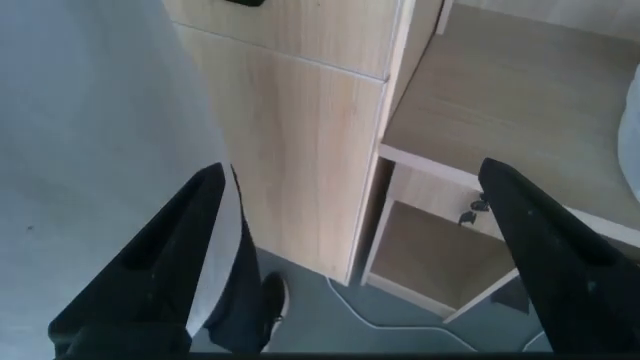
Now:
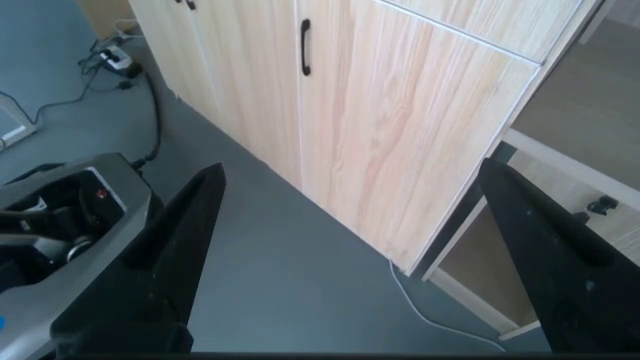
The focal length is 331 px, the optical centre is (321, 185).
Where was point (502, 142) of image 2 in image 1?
[380, 157]
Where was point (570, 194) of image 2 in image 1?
[454, 196]
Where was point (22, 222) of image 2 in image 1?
out of view
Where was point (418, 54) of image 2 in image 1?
[269, 84]
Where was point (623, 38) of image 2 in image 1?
[478, 22]
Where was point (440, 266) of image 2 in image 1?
[372, 271]
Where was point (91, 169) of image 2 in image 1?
out of view
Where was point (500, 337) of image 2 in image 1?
[443, 321]
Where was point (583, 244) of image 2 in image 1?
on the gripper
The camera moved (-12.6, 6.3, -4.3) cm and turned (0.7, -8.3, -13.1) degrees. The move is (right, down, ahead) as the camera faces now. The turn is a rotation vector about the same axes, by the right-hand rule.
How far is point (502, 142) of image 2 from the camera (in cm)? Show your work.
In image 1: (380, 157)
Lens distortion: small
Without the rotation = (380, 157) rotated by (-0.7, 8.3, 13.1) degrees = (435, 180)
Shift in x = 435 - 502 = -67 px
Pixels from centre = 435 - 321 = 114 px
Depth = (focal length * move right - pixels from centre * move ahead) / shift = (331 * (-12.6) - 114 * (-4.3)) / (-67) = (-4170.6 - (-490.2)) / (-67) = -3680.4 / (-67) = 54.9 cm
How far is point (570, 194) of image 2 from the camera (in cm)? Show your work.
In image 1: (454, 196)
Lens distortion: small
Without the rotation = (454, 196) rotated by (-0.7, 8.3, 13.1) degrees = (506, 239)
Shift in x = 506 - 570 = -64 px
Pixels from centre = 506 - 321 = 185 px
Depth = (focal length * move right - pixels from centre * move ahead) / shift = (331 * (-12.6) - 185 * (-4.3)) / (-64) = (-4170.6 - (-795.5)) / (-64) = -3375.1 / (-64) = 52.7 cm
